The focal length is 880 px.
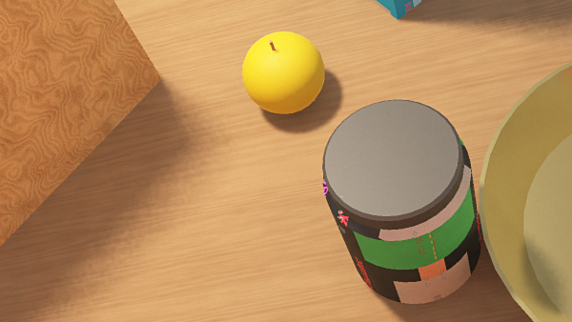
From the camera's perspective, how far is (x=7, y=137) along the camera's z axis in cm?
64.2

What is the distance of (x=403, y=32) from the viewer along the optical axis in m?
0.70

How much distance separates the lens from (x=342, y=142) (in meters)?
0.52

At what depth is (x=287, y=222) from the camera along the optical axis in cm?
64.0

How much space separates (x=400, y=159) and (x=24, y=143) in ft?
1.00

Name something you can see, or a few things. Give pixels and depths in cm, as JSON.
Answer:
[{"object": "jar", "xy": [403, 200], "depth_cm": 48.8}]

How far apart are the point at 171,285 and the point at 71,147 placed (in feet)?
0.48

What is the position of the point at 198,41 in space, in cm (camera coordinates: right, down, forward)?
(-7.5, -10.2, 75.1)

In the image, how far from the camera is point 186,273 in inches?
25.15

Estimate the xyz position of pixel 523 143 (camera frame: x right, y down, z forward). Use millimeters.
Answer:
(162, -12, 597)

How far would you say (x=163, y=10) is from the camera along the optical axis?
780 mm

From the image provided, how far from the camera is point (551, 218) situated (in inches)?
23.13

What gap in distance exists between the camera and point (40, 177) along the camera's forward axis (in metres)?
0.69
